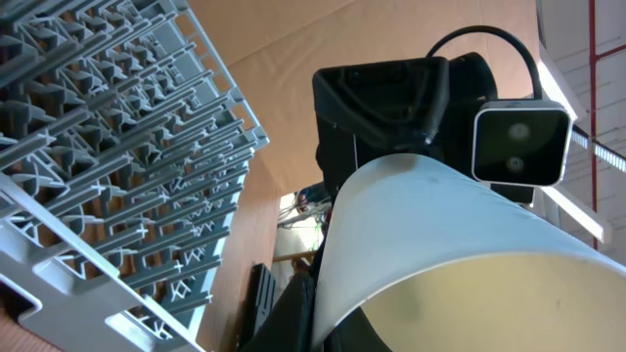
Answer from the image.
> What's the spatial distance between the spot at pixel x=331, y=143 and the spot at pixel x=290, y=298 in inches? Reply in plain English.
approx 4.5 inches
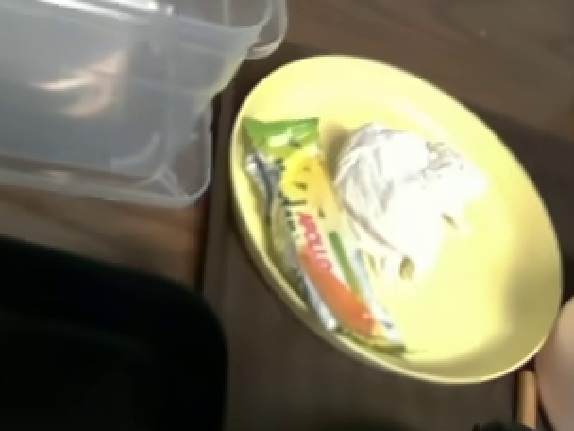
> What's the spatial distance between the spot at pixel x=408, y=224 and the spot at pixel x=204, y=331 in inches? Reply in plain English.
approx 4.7 inches
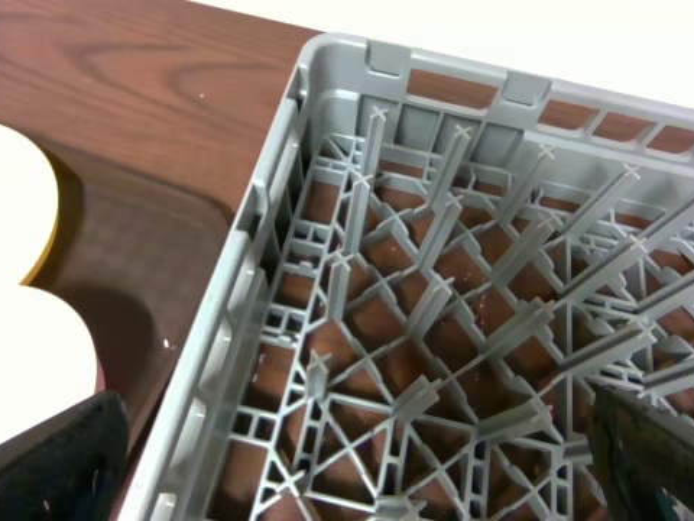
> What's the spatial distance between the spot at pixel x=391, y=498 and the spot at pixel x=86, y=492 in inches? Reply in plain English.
approx 8.3 inches
